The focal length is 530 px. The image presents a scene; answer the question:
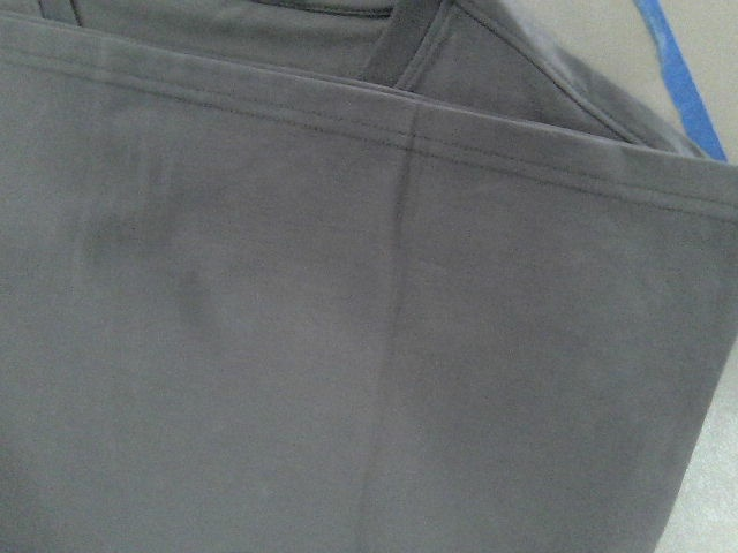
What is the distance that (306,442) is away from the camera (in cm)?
26.4

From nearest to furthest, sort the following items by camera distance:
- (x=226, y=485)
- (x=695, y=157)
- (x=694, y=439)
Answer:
1. (x=695, y=157)
2. (x=694, y=439)
3. (x=226, y=485)

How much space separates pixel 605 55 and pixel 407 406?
0.573ft

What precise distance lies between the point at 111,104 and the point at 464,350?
203 mm

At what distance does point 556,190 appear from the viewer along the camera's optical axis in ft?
0.752

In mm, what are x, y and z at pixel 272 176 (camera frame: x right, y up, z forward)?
(-45, 45, 245)

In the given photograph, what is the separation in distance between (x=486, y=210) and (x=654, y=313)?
86mm

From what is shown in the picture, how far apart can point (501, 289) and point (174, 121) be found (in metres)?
0.169

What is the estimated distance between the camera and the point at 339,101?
0.766ft

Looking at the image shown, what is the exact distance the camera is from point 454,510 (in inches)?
10.02

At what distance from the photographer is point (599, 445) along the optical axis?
240 mm

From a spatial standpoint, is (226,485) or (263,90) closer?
(263,90)

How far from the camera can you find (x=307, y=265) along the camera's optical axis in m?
0.248

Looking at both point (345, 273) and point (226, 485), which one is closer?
point (345, 273)

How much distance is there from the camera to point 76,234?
0.265 metres

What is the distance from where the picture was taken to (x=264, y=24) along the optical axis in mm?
239

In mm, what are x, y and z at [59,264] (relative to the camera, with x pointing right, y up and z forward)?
(-158, 5, 271)

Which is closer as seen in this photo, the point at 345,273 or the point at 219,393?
the point at 345,273

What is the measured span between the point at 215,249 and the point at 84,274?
72mm

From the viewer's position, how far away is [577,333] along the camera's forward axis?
0.236 meters

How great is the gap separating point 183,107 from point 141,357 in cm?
12.6

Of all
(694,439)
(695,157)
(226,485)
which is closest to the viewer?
(695,157)

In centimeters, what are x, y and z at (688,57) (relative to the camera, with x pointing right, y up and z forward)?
(12.8, 8.8, 21.4)
